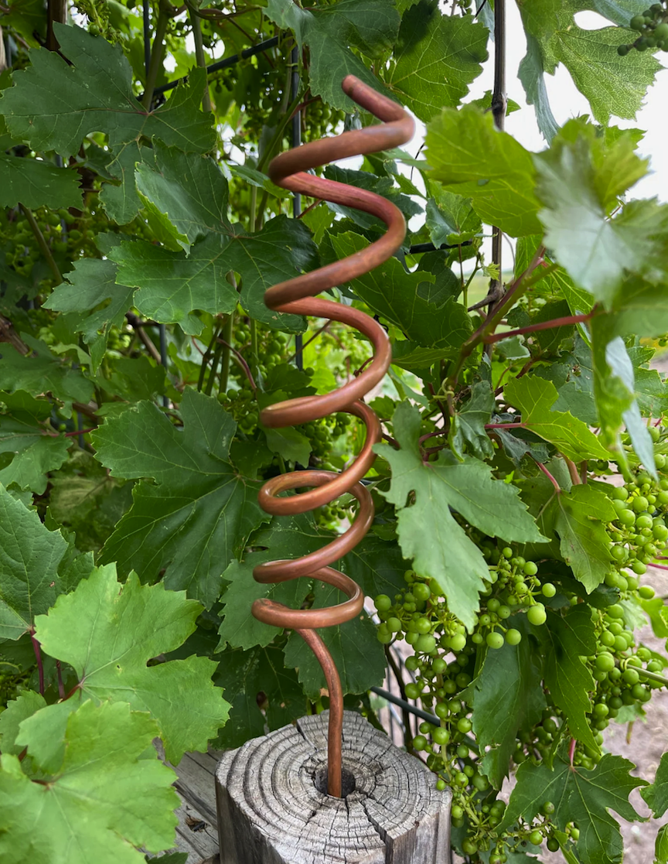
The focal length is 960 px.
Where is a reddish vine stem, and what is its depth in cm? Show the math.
Pixel: (536, 327)
Endpoints: (482, 340), (591, 315)
Span in the image = sqrt((591 - 482)^2 + (340 - 315)^2) = 112 px
Actual span: about 5.2 cm
Distance = focal length * actual span / span in the image = 960 * 5.2 / 112 = 44.6 cm
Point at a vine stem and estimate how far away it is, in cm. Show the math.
Pixel: (503, 307)
Endpoints: (451, 388), (544, 250)
Span in the image = sqrt((544 - 451)^2 + (388 - 250)^2) = 166 px
Actual span: about 8.4 cm
Distance = focal length * actual span / span in the image = 960 * 8.4 / 166 = 48.6 cm
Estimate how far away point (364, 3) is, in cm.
54.6
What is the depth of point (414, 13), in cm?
57.4
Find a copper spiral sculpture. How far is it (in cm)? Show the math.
Pixel: (340, 397)
Endpoints: (329, 790), (350, 75)
Span in the image = sqrt((350 - 329)^2 + (790 - 75)^2) = 715 px
Actual span: about 31.7 cm
Distance = focal length * actual span / span in the image = 960 * 31.7 / 715 = 42.6 cm
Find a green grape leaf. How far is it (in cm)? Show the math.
Pixel: (438, 517)
Endpoints: (397, 408), (473, 620)
Span in the image = sqrt((473 - 397)^2 + (620 - 408)^2) = 225 px
Actual span: about 10.2 cm
Distance = focal length * actual span / span in the image = 960 * 10.2 / 225 = 43.5 cm
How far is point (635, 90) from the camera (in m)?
0.599
